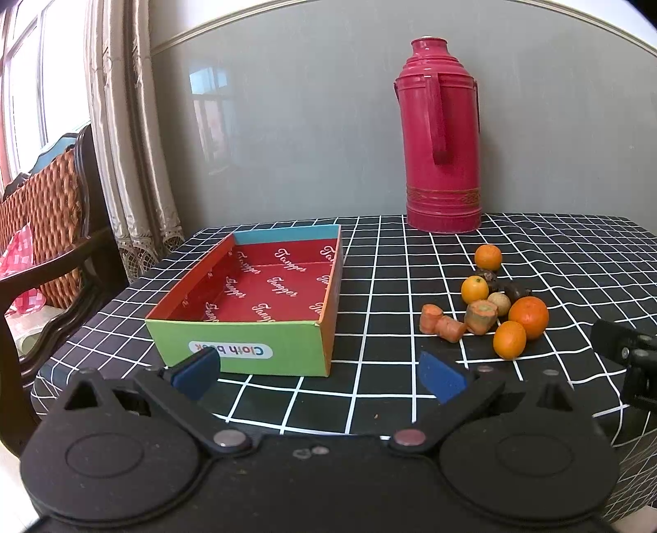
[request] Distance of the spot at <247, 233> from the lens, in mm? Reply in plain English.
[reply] The picture puts the spot at <247, 233> at a depth of 432 mm.
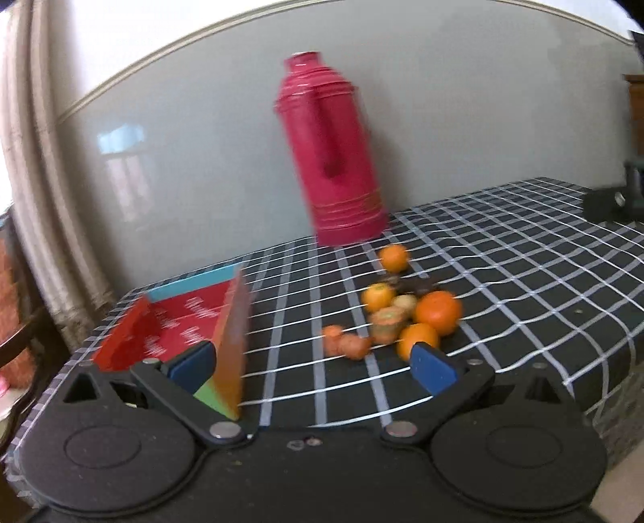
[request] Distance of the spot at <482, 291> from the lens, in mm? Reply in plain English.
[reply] The picture puts the spot at <482, 291> at a depth of 277 mm.
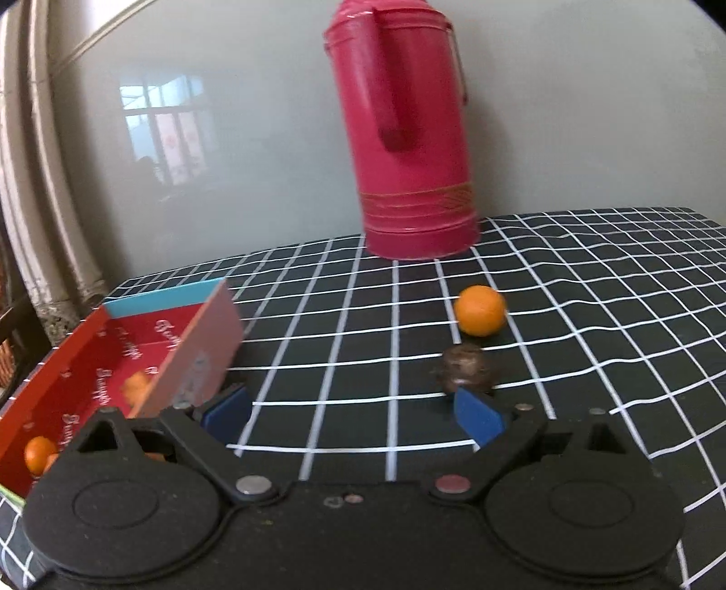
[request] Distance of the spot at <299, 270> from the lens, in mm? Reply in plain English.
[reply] The picture puts the spot at <299, 270> at a depth of 399 mm.
